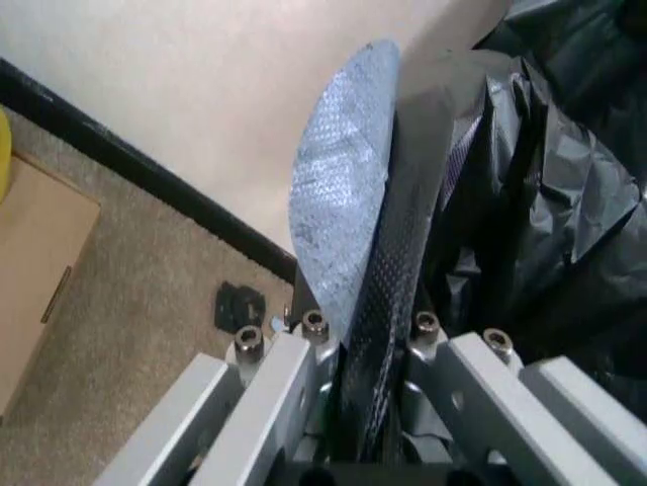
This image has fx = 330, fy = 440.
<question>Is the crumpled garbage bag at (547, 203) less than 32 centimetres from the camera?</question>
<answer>yes</answer>
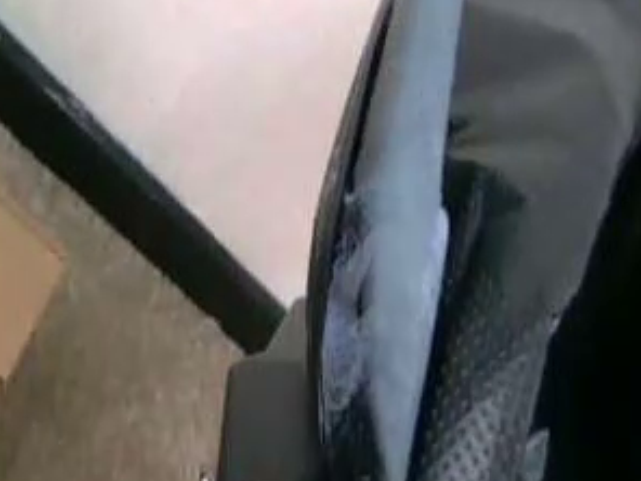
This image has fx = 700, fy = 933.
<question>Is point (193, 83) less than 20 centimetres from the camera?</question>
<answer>no</answer>
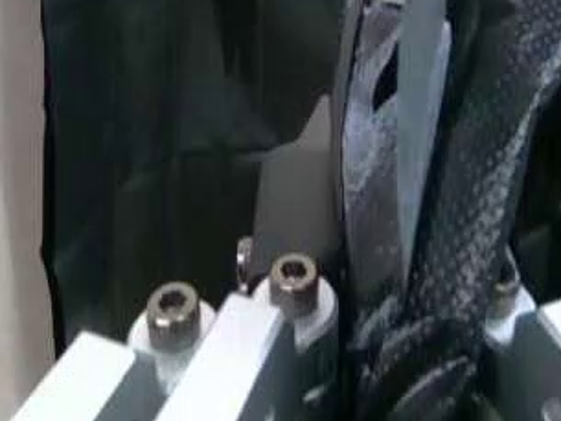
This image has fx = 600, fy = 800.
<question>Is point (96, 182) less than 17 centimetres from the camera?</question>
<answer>no</answer>
